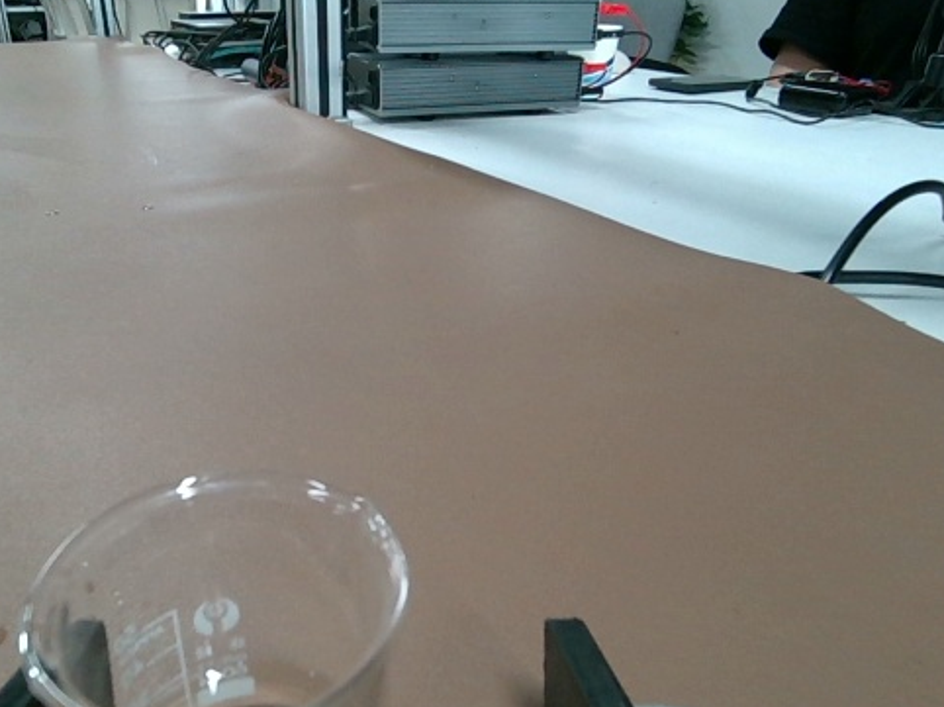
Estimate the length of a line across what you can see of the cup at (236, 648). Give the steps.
Physical size: about 7.7 cm
Edge pixels: (20, 648), (388, 648)
Apparent size = 388 - 20 = 368 px
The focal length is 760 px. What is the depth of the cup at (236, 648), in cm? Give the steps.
Distance = focal length * physical size / apparent size = 760 * 7.7 / 368 = 15.9 cm
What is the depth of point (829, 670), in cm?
16.3
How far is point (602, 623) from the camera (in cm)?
17.5
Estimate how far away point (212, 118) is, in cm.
75.1
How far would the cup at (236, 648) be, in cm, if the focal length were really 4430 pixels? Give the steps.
Distance = focal length * physical size / apparent size = 4430 * 7.7 / 368 = 92.7 cm
